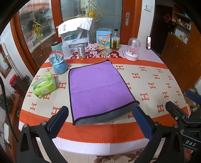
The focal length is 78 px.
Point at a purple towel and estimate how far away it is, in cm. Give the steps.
Pixel: (96, 87)
Endpoints: (69, 99), (127, 86)
Span in the image = √((127 - 69)² + (99 - 86)²) = 59 px
Physical span ≈ 29.0 cm
Distance = focal length · physical span / span in the image = 78 · 29.0 / 59 = 38.3 cm
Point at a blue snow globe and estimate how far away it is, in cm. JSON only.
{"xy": [58, 64], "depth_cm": 39.6}
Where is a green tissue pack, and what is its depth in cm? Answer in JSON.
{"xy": [44, 86], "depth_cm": 31.4}
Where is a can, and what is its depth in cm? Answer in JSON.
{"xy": [81, 52], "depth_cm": 48.7}
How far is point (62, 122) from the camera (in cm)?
8.6
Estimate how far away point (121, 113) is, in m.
0.28
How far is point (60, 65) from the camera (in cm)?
40.4
